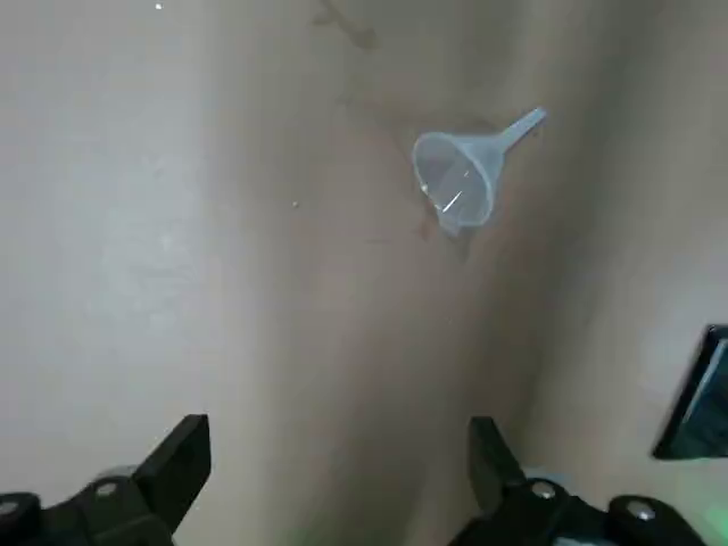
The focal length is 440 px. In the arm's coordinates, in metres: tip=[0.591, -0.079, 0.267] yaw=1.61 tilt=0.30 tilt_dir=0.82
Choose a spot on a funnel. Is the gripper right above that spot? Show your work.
Funnel: at (458, 167)
Going straight down, the gripper lands at: (297, 239)
Offset right in the image ≈ 0.153 m
Offset up in the image ≈ 0.059 m
Image right, in the arm's axes = (cos(yaw), sin(yaw)) = (cos(1.61), sin(1.61)) = (-0.039, 0.999)
Image up, in the arm's axes = (-sin(yaw), cos(yaw)) = (-0.999, -0.039)
Move = offset right × image right + offset up × image up = 0.153 × (-0.039, 0.999) + 0.059 × (-0.999, -0.039) = (-0.065, 0.151) m
New position = tip + move = (0.591, -0.079) + (-0.065, 0.151) = (0.526, 0.072) m
Length of the move = √((-0.065)² + 0.151²) = 0.164 m
Lined up (within 0.02 m)? 0.164 ≥ 0.02, so no
